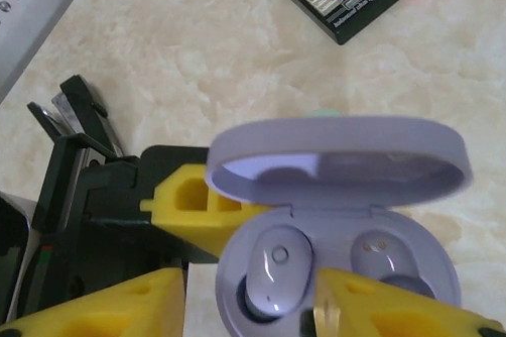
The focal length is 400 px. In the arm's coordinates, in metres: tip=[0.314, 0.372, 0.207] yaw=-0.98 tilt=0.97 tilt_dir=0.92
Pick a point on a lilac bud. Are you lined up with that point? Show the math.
Lilac bud: pixel (278, 271)
Where the gripper would land if it went straight down: (257, 289)
Error right in the picture ≈ 0.006 m
Error up in the picture ≈ 0.003 m
Picture right, in the arm's axes = (cos(yaw), sin(yaw)) = (cos(-0.98), sin(-0.98)) = (0.557, -0.830)
Picture up, in the arm's axes = (-sin(yaw), cos(yaw)) = (0.830, 0.557)
Move = error right × picture right + error up × picture up = 0.006 × (0.557, -0.830) + 0.003 × (0.830, 0.557) = (0.006, -0.003) m
Target = tip + move = (0.314, 0.372) + (0.006, -0.003) = (0.320, 0.369) m
Distance to move = √(0.006² + (-0.003)²) = 0.007 m
Lined up (within 0.02 m)? 0.007 < 0.02, so yes
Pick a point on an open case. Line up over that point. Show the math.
Open case: pixel (425, 266)
Where the gripper would land if it went straight down: (257, 289)
Error right in the picture ≈ 0.039 m
Error up in the picture ≈ 0.004 m
Picture right, in the arm's axes = (cos(yaw), sin(yaw)) = (cos(-0.98), sin(-0.98)) = (0.557, -0.830)
Picture up, in the arm's axes = (-sin(yaw), cos(yaw)) = (0.830, 0.557)
Move = error right × picture right + error up × picture up = 0.039 × (0.557, -0.830) + 0.004 × (0.830, 0.557) = (0.025, -0.030) m
Target = tip + move = (0.314, 0.372) + (0.025, -0.030) = (0.339, 0.342) m
Distance to move = √(0.025² + (-0.030)²) = 0.039 m
Lined up to begin with (within 0.02 m)? 0.039 ≥ 0.02, so no
